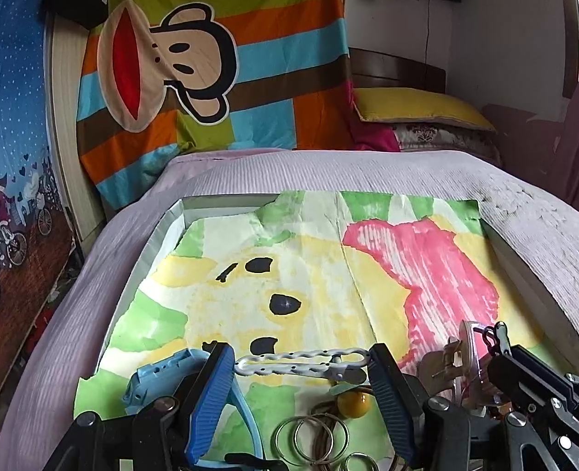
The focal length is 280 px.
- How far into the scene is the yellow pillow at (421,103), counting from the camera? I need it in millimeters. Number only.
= 1027
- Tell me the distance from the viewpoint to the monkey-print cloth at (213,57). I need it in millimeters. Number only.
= 1120
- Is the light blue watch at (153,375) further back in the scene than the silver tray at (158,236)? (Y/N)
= N
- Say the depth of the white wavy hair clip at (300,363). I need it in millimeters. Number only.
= 105
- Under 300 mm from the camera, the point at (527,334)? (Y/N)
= Y
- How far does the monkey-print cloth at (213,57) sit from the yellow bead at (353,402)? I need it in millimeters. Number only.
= 1427
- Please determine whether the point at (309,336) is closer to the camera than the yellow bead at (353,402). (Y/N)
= N
